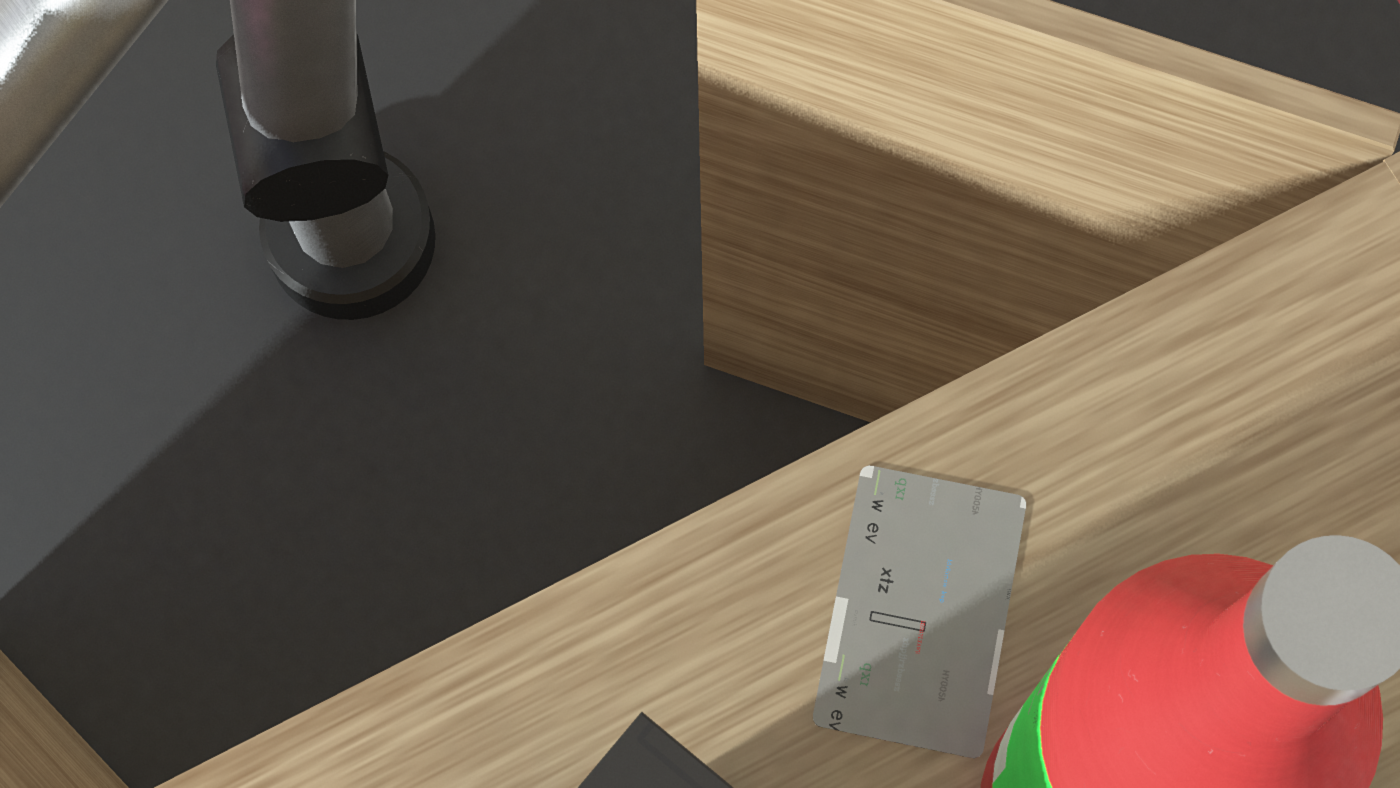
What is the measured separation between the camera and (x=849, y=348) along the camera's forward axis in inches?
47.65

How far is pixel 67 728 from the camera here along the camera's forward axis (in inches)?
48.89

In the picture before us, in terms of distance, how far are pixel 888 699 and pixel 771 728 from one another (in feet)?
0.124

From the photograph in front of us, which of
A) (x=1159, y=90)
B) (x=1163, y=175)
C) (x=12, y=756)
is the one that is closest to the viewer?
(x=1159, y=90)

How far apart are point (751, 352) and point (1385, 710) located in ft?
1.845

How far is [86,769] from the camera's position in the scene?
3.788 ft

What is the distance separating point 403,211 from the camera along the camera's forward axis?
131.8 cm

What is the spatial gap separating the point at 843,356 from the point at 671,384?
0.134 meters

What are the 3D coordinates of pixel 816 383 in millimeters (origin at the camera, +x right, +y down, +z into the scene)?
(62, -6, 1284)

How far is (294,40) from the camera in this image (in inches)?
41.20

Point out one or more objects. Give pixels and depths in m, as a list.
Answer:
- bottle (1219, 678): 0.503 m

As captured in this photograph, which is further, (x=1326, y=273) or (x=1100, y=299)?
(x=1100, y=299)

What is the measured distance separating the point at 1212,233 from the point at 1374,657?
486 millimetres

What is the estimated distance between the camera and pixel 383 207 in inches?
50.48

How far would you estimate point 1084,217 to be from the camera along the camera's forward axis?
955mm

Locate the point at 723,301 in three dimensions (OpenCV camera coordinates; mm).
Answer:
(12, -46, 1212)

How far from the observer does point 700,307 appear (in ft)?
4.390

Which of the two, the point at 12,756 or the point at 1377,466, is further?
the point at 12,756
